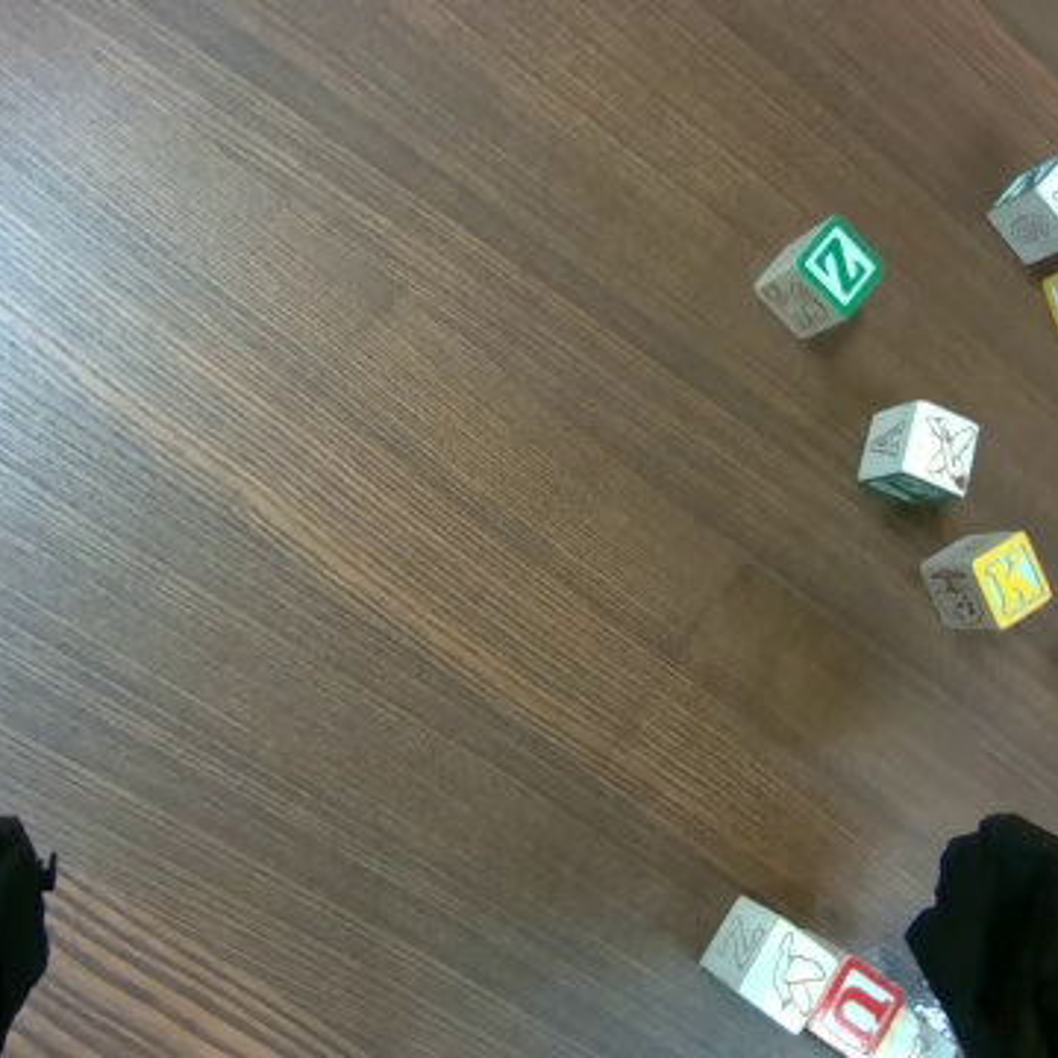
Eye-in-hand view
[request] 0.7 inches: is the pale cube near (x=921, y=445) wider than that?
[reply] Yes.
